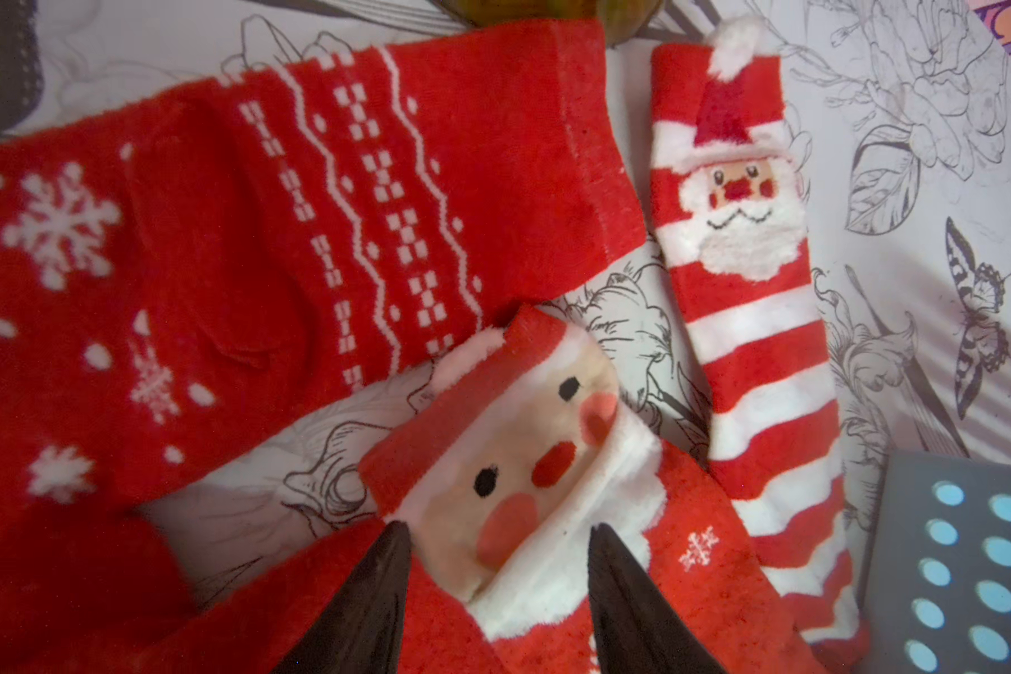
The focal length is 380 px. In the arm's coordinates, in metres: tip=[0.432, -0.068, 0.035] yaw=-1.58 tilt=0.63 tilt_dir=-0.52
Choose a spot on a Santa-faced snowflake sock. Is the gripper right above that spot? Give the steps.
Santa-faced snowflake sock: at (523, 456)
Where the gripper would land: (486, 522)
Offset right in the picture ≈ 0.012 m
Offset up in the picture ≈ 0.016 m
Picture right, in the arm's axes = (cos(yaw), sin(yaw)) = (cos(-1.58), sin(-1.58)) = (-0.009, -1.000)
Picture up, in the arm's axes = (-sin(yaw), cos(yaw)) = (1.000, -0.009)
Move = offset right × picture right + offset up × picture up = 0.012 × (-0.009, -1.000) + 0.016 × (1.000, -0.009) = (0.016, -0.012) m
Target = tip + move = (0.432, -0.068) + (0.016, -0.012) = (0.448, -0.080) m
Length of the move = √(0.016² + (-0.012)²) = 0.02000 m
Lined up (within 0.02 m)? 0.02000 ≥ 0.02, so no
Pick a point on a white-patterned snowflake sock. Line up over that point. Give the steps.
White-patterned snowflake sock: at (329, 203)
Where the gripper would land: (486, 522)
Offset right in the picture ≈ -0.043 m
Offset up in the picture ≈ 0.082 m
Picture right, in the arm's axes = (cos(yaw), sin(yaw)) = (cos(-1.58), sin(-1.58)) = (-0.009, -1.000)
Picture up, in the arm's axes = (-sin(yaw), cos(yaw)) = (1.000, -0.009)
Move = offset right × picture right + offset up × picture up = -0.043 × (-0.009, -1.000) + 0.082 × (1.000, -0.009) = (0.082, 0.042) m
Target = tip + move = (0.432, -0.068) + (0.082, 0.042) = (0.514, -0.026) m
Length of the move = √(0.082² + 0.042²) = 0.092 m
Lined up before moving (within 0.02 m)? 0.092 ≥ 0.02, so no
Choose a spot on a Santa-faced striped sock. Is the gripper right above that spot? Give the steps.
Santa-faced striped sock: at (745, 327)
Where the gripper would land: (486, 522)
Offset right in the picture ≈ 0.099 m
Offset up in the picture ≈ 0.054 m
Picture right, in the arm's axes = (cos(yaw), sin(yaw)) = (cos(-1.58), sin(-1.58)) = (-0.009, -1.000)
Picture up, in the arm's axes = (-sin(yaw), cos(yaw)) = (1.000, -0.009)
Move = offset right × picture right + offset up × picture up = 0.099 × (-0.009, -1.000) + 0.054 × (1.000, -0.009) = (0.053, -0.099) m
Target = tip + move = (0.432, -0.068) + (0.053, -0.099) = (0.485, -0.167) m
Length of the move = √(0.053² + (-0.099)²) = 0.112 m
Lined up (within 0.02 m)? 0.112 ≥ 0.02, so no
